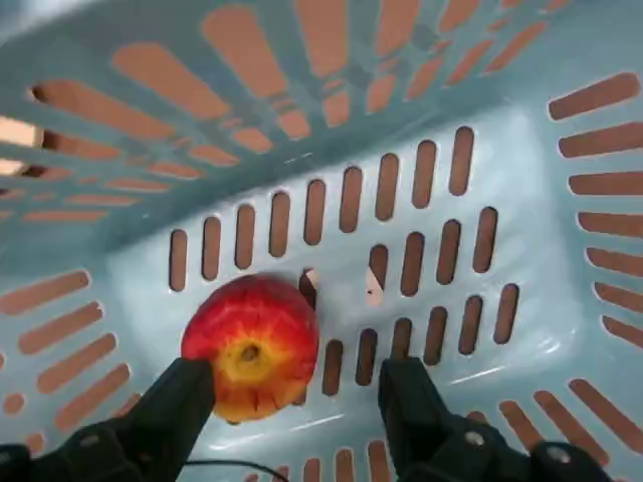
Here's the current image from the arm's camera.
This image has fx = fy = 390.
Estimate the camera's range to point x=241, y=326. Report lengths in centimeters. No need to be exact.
The range from the camera to point x=241, y=326 is 18 centimeters.
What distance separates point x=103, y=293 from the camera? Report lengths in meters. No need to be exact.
In camera coordinates, point x=103, y=293 has a depth of 0.22 meters.
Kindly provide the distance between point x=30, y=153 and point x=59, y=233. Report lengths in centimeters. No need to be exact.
The distance from point x=30, y=153 to point x=59, y=233 is 10 centimeters.
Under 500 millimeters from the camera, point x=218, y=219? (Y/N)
Y.
